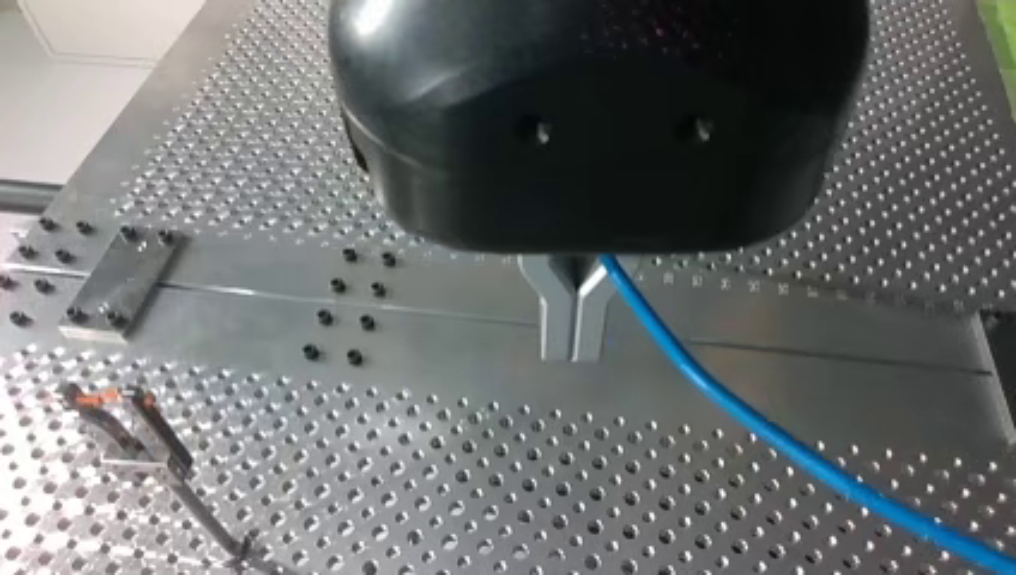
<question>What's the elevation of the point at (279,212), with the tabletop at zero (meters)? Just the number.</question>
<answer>0.000</answer>
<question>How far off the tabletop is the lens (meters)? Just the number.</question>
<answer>0.401</answer>
